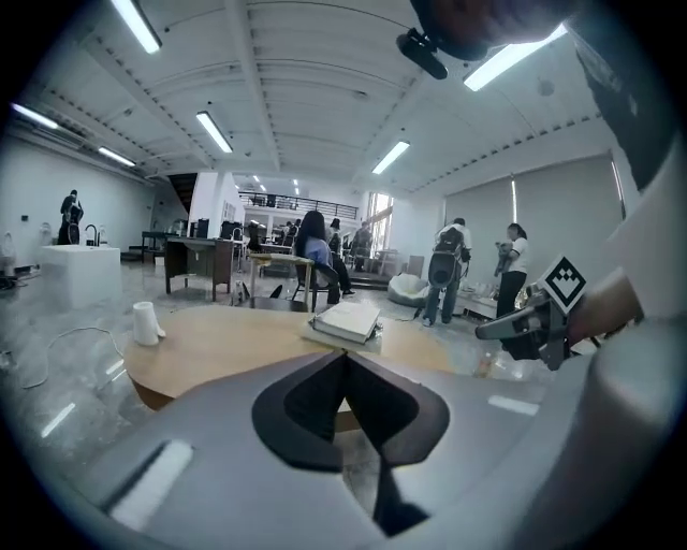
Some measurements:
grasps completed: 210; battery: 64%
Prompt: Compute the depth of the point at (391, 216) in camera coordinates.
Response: approximately 16.9ft

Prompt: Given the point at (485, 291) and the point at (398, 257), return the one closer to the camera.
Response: the point at (485, 291)

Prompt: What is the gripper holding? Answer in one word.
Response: Nothing

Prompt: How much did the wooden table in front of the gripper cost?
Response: The photo can't tell us what the table cost.

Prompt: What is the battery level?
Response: 64%

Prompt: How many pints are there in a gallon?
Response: 8 pints

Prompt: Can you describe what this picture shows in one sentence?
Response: A fisheye view from a gripper shows a wooden table with a white book-like object and a white cup-like object on it, in a large bright room with several people in the background.

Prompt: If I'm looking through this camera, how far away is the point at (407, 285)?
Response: approximately 10.2ft

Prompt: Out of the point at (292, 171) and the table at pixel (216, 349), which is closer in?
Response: the table at pixel (216, 349)

